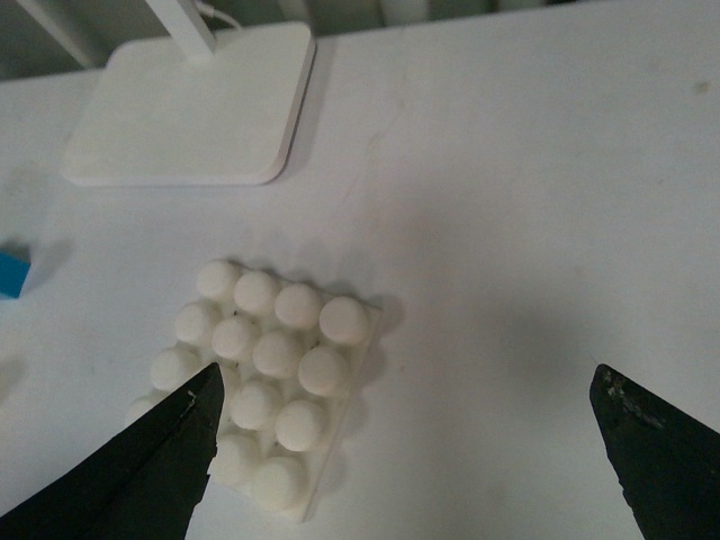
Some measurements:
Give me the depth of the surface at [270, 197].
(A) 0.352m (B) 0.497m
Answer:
A
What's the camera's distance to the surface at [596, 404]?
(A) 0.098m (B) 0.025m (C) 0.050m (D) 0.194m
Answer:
A
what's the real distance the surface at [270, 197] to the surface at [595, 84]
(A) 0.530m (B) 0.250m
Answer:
B
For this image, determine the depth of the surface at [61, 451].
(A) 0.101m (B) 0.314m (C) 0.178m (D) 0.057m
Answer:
B
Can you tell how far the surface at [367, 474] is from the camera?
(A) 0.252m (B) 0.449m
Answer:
A
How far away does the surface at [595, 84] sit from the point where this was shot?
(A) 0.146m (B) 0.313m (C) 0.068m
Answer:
B
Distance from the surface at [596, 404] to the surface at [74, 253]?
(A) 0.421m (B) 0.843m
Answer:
A
